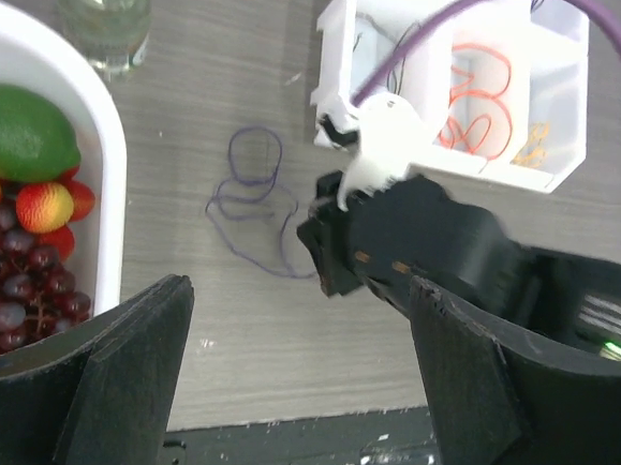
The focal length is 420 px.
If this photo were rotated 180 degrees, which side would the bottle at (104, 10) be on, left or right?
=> right
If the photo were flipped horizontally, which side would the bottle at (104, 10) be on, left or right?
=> right
